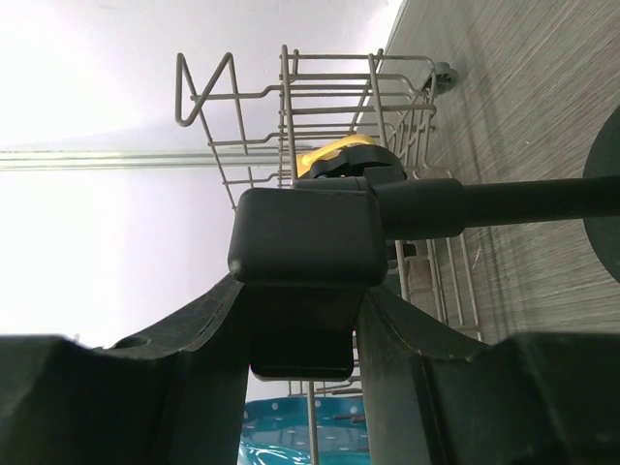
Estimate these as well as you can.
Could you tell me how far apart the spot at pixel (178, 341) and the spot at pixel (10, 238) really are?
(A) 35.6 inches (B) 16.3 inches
A
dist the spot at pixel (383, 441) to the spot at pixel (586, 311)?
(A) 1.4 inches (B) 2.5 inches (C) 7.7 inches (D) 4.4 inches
C
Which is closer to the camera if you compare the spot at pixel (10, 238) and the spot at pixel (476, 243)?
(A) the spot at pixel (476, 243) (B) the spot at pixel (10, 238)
A
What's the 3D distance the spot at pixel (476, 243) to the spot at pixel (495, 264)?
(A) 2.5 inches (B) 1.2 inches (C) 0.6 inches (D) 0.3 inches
B
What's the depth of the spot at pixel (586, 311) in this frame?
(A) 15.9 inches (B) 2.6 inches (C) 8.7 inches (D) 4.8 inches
C
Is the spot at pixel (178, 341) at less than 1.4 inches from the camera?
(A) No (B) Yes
A
